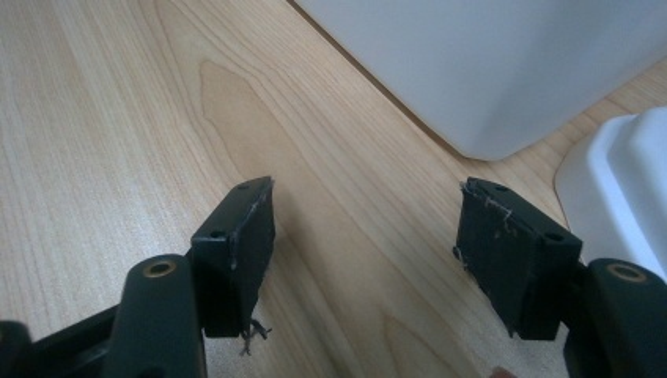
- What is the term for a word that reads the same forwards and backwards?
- A word that reads the same forwards and backwards is called a palindrome.
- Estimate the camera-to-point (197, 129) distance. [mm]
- 130 millimeters.
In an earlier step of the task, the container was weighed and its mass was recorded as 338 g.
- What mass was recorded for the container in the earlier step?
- 338 g.
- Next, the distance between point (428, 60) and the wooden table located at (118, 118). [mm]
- 118 millimeters.
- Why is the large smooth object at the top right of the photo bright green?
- The large smooth object at the top right is not bright green; it is white or pale grey.
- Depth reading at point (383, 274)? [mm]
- 103 millimeters.
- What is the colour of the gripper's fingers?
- Black.
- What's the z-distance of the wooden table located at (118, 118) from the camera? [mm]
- 133 millimeters.
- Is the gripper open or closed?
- The gripper is open, with a clear gap between its two fingers.
